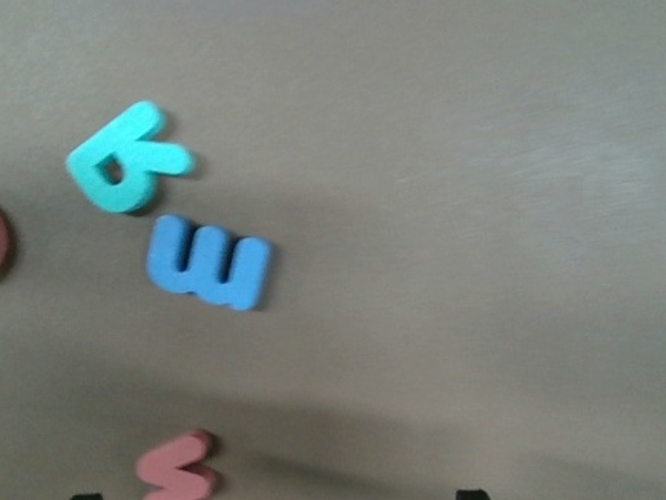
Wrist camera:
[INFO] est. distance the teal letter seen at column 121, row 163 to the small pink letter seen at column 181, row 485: 10.9 centimeters
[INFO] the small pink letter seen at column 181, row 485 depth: 19.7 centimeters
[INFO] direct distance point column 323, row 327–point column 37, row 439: 11.1 centimeters
